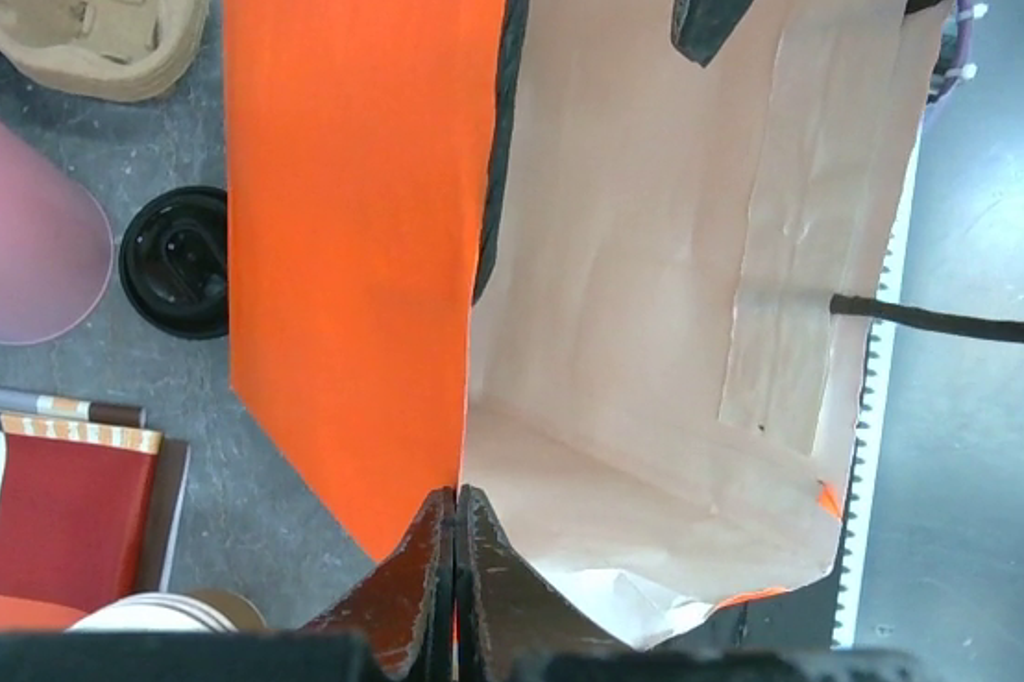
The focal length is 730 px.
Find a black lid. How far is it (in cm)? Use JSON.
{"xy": [176, 241], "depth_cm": 40.6}
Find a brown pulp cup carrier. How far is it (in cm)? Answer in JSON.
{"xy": [109, 32], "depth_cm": 41.1}
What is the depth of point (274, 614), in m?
0.410
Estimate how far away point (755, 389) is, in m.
0.219
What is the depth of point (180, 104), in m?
0.430
